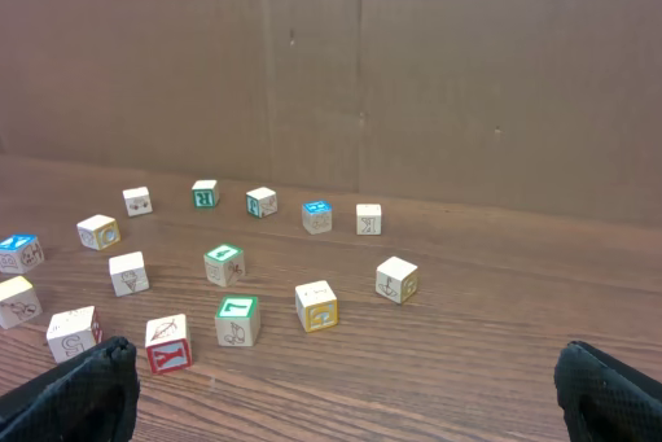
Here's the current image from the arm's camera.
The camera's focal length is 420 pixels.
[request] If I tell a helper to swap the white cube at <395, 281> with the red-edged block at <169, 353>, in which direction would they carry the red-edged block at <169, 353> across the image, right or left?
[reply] right
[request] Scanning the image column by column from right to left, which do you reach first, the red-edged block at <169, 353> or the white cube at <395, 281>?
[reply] the white cube
